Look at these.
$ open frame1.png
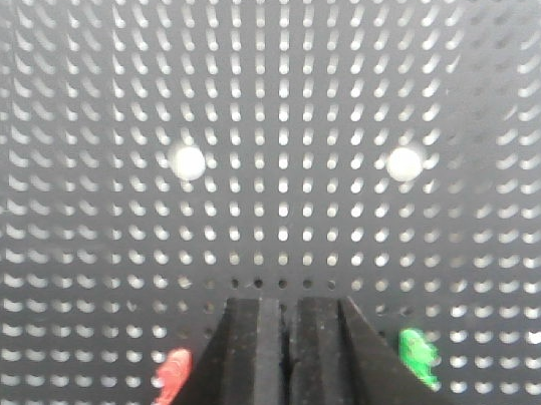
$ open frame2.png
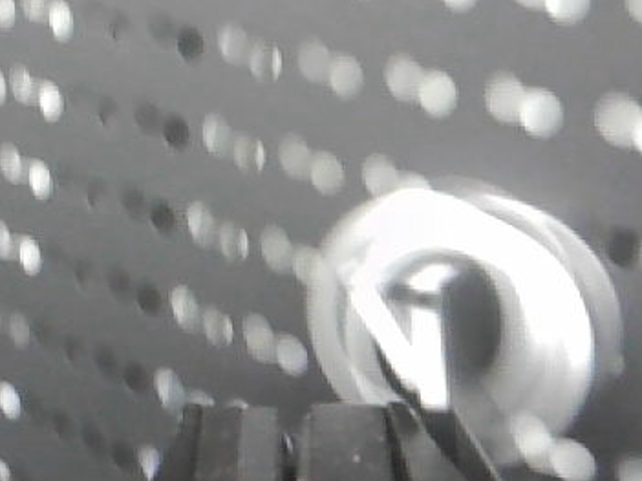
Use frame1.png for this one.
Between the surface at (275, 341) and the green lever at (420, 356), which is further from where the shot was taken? The green lever at (420, 356)
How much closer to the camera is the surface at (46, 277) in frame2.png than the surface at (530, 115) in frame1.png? 4.6 inches
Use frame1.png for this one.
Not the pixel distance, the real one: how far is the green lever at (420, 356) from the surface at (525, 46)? Roughly 8.3 inches
